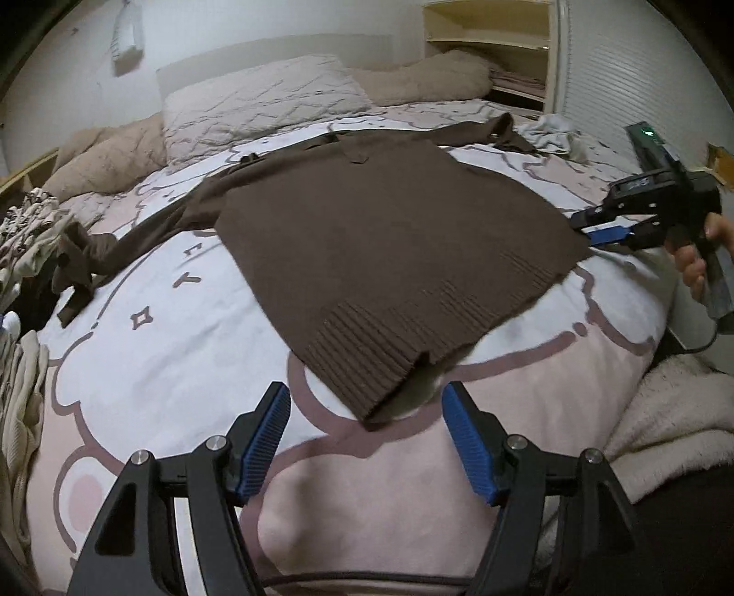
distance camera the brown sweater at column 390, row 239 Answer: 22.7 cm
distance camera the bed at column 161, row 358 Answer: 16.9 cm
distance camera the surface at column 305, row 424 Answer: 13.5 cm
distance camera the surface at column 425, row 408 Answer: 13.5 cm
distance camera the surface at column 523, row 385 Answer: 13.4 cm
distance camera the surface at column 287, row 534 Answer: 9.3 cm
